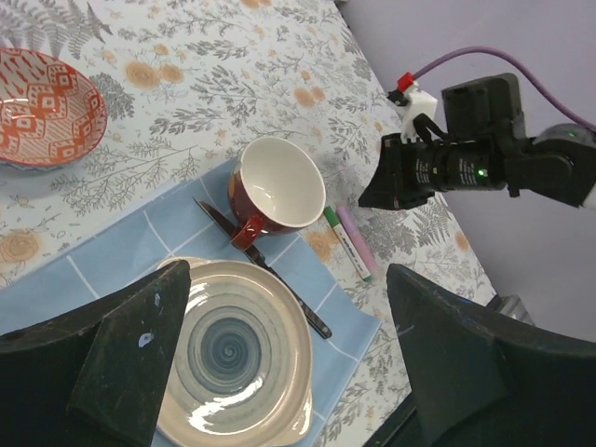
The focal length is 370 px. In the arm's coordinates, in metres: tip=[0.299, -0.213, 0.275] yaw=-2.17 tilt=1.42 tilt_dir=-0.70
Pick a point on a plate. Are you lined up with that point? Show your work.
Plate: at (300, 372)
Where the gripper would land if it went straight down: (138, 354)
Gap right in the image ≈ 0.168 m
Gap up in the image ≈ -0.003 m
Image right, in the arm's axes = (cos(yaw), sin(yaw)) = (cos(-2.17), sin(-2.17)) = (-0.564, -0.826)
Image up, in the arm's axes = (-sin(yaw), cos(yaw)) = (0.826, -0.564)
Move = gap right × image right + gap up × image up = 0.168 × (-0.564, -0.826) + (-0.003) × (0.826, -0.564) = (-0.097, -0.137) m
Target = tip + move = (0.299, -0.213) + (-0.097, -0.137) = (0.202, -0.350) m
Distance to move = √((-0.097)² + (-0.137)²) = 0.168 m
Lined up (within 0.02 m)? 0.168 ≥ 0.02, so no
